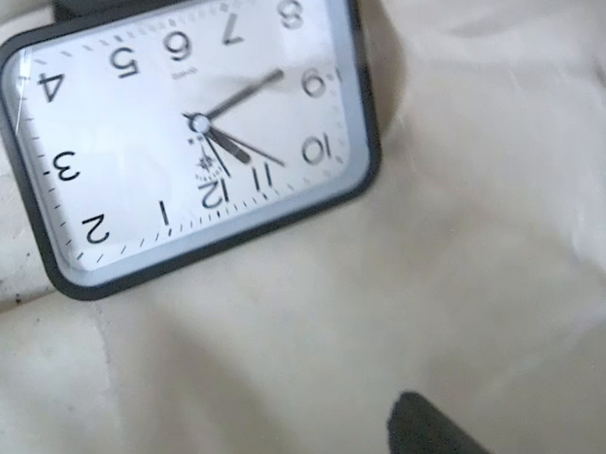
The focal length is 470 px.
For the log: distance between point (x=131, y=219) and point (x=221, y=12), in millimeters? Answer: 93 mm.
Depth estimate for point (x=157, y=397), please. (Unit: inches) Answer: 8.1 in.
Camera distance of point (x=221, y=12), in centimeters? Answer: 19.0 cm.
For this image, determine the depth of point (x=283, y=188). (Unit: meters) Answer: 0.231 m.
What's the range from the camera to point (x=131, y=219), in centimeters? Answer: 20.0 cm.
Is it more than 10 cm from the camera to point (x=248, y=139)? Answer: Yes.
